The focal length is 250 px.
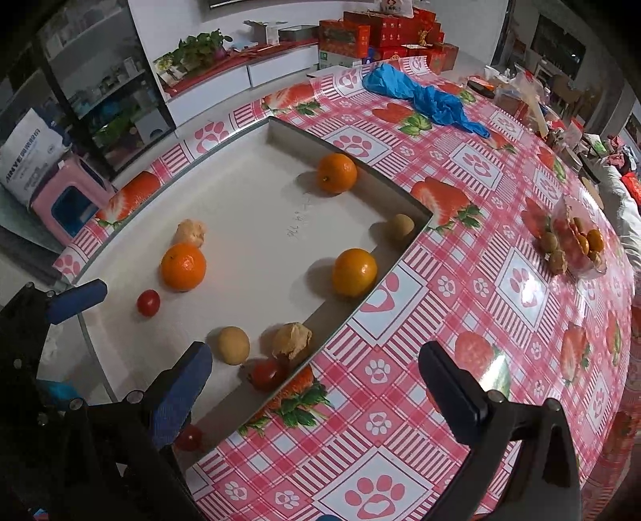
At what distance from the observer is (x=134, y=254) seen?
0.684 ft

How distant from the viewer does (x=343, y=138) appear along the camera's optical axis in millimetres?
271

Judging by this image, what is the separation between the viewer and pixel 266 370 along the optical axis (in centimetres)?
15.2

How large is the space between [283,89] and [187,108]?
4.190 ft

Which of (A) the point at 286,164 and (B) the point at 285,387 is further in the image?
(A) the point at 286,164

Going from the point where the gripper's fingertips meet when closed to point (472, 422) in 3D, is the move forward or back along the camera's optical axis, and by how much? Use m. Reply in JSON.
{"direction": "back", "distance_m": 0.072}

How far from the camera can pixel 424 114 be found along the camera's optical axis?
0.995 feet

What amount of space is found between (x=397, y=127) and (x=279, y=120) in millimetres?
166

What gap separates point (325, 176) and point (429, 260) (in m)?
0.12

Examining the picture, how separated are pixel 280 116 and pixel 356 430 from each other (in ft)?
1.17

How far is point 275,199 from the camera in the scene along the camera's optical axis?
0.23 meters

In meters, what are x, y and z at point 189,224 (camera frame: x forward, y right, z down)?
(0.189, -0.107, -0.042)

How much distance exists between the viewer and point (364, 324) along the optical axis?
184mm

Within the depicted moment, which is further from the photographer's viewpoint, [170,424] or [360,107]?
[360,107]

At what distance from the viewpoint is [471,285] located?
0.19 meters

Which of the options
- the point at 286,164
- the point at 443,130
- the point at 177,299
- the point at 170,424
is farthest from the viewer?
the point at 443,130

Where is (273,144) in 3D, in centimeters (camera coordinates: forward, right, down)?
(25.9, -4.8, -15.3)

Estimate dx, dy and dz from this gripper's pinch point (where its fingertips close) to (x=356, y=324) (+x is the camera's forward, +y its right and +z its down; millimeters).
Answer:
(55, 31, 2)

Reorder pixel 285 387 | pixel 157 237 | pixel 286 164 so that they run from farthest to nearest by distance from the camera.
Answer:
pixel 286 164, pixel 157 237, pixel 285 387

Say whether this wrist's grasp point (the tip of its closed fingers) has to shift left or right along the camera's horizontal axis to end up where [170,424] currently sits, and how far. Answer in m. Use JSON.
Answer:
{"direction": "left", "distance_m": 0.052}

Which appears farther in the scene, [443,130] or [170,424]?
[443,130]

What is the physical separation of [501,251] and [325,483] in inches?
10.72

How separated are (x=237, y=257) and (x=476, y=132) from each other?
1.350 ft

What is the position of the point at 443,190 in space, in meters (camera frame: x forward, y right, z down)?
(0.237, 0.145, -0.094)

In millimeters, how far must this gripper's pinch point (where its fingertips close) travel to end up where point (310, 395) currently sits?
62

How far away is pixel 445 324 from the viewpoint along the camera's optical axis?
181 millimetres

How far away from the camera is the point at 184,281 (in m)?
0.17
